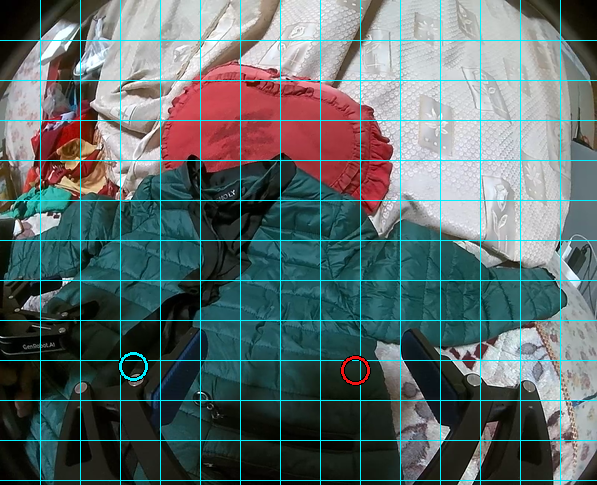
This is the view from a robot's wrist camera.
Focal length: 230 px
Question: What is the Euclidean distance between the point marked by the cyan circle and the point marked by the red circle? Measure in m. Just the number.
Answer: 0.210

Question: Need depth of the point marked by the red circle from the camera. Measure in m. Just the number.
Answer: 0.198

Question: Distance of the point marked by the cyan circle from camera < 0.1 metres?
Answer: no

